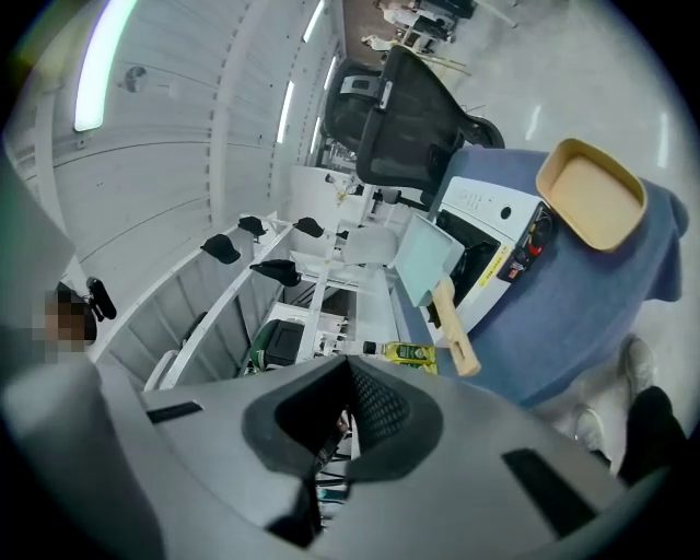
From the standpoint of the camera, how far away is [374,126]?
0.38 meters

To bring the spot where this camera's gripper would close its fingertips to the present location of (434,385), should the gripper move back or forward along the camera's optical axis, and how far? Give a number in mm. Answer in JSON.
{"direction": "back", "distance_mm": 40}

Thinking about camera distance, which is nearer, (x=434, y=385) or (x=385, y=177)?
(x=434, y=385)

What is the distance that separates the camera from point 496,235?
0.707 ft

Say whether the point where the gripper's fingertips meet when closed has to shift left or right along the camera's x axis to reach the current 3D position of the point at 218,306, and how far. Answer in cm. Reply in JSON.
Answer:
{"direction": "left", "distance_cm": 57.6}

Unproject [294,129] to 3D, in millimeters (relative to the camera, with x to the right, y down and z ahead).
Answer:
(-1458, -3852, 3337)

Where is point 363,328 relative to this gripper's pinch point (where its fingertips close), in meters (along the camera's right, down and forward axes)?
(0.104, 0.334, 1.122)

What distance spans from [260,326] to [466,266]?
1386mm

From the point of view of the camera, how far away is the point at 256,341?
70.5 centimetres

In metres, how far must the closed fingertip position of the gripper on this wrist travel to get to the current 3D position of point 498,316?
0.32

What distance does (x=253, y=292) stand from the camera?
3.174ft

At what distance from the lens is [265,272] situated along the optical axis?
0.82m

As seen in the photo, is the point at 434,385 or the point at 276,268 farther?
the point at 276,268

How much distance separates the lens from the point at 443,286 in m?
0.25

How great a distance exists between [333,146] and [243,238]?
17.453 ft

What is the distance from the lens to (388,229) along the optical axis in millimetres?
1431

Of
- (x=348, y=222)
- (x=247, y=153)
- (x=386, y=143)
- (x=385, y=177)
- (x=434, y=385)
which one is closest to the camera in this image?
(x=434, y=385)

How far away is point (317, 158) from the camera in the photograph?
4837 mm

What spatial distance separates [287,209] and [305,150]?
6.440ft

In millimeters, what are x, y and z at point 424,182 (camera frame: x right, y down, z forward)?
(290, -375, 567)

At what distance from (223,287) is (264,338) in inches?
33.09

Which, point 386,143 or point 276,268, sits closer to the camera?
point 386,143

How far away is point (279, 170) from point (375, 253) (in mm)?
3725

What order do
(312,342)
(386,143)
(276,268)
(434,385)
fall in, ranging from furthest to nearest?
(276,268) > (312,342) > (386,143) > (434,385)

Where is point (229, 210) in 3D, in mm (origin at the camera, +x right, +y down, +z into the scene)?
(-2013, -1113, 2276)

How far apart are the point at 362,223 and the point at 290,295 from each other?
3.58 m

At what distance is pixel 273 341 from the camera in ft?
2.35
